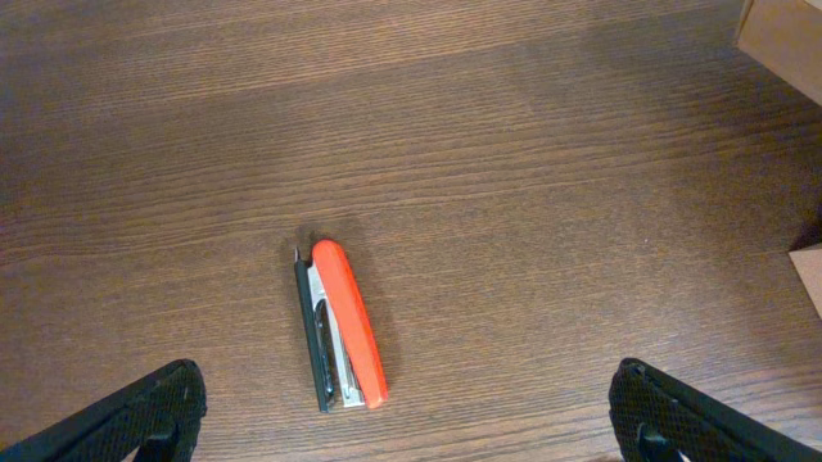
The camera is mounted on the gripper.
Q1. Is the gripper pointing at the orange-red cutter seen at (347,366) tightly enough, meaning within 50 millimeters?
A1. no

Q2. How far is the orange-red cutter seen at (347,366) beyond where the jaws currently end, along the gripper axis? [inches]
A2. 4.7

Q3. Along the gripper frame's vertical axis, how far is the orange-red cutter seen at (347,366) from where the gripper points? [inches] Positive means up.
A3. -4.4

